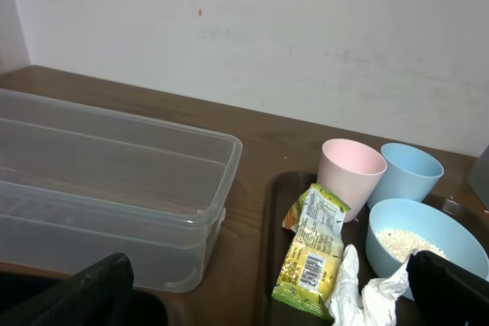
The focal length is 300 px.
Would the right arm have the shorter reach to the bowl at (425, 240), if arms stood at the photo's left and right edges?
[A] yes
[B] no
A

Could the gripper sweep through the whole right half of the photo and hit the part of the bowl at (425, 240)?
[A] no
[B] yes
B

